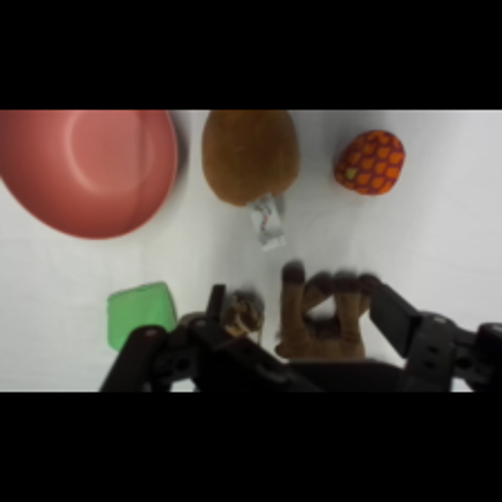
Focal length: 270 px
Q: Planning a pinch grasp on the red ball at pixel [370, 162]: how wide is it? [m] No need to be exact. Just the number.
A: 0.06
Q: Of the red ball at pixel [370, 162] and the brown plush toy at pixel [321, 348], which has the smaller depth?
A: red ball
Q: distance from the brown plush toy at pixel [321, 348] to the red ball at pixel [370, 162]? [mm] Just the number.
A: 225
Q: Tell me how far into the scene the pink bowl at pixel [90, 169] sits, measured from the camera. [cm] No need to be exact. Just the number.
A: 31
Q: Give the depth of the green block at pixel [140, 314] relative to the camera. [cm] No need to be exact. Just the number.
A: 35
